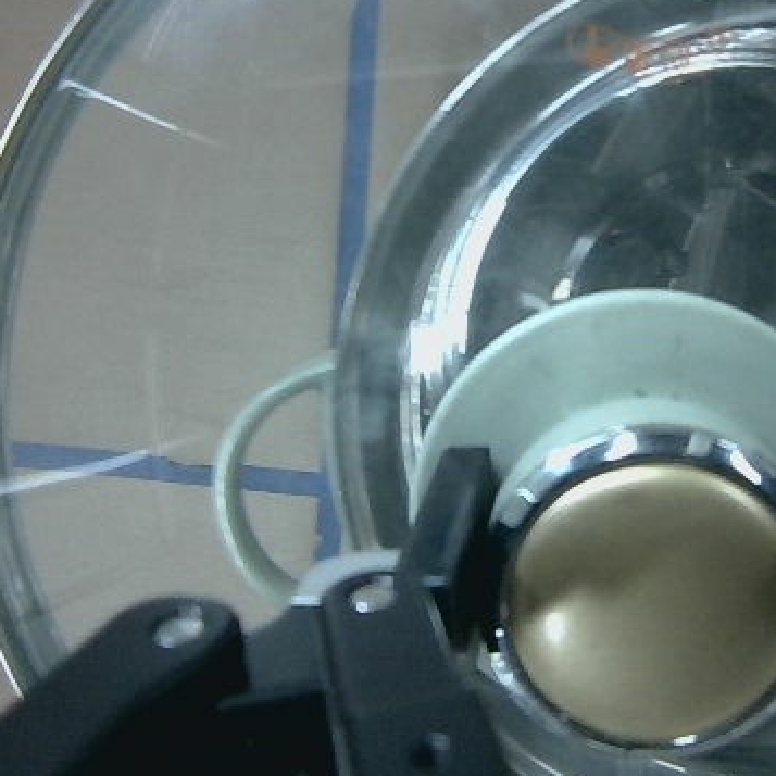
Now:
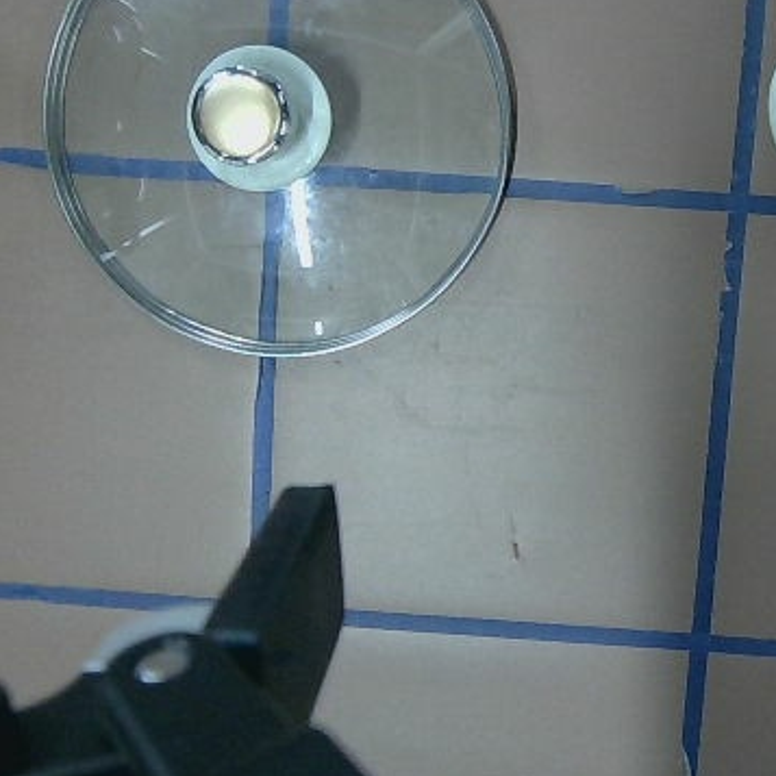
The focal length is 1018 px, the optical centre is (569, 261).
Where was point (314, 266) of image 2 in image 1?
out of view
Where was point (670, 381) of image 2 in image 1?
hidden
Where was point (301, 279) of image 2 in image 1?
out of view
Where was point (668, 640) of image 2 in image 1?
out of view
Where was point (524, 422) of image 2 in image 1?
hidden
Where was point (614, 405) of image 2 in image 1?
hidden
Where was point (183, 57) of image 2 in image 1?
out of view
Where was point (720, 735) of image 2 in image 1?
out of view
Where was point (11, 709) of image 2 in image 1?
on the gripper
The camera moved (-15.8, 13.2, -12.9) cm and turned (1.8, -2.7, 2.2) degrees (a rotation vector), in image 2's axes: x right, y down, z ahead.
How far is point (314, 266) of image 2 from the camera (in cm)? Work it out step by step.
Same point in image 1: out of view, so can't triangulate
Estimated depth ≈ 52.7 cm
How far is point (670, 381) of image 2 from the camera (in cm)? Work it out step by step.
Same point in image 1: hidden, so can't triangulate
Estimated depth ≈ 53.1 cm
